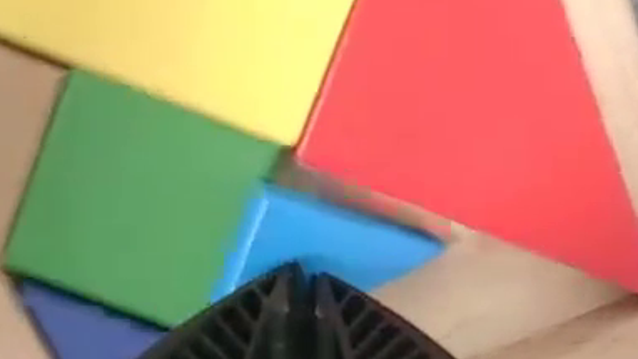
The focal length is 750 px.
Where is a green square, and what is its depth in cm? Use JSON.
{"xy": [141, 184], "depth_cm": 12.1}
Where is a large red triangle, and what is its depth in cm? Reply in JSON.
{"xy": [456, 109], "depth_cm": 12.2}
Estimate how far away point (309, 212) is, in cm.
12.5
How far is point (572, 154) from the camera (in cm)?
12.5
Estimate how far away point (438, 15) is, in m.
0.119
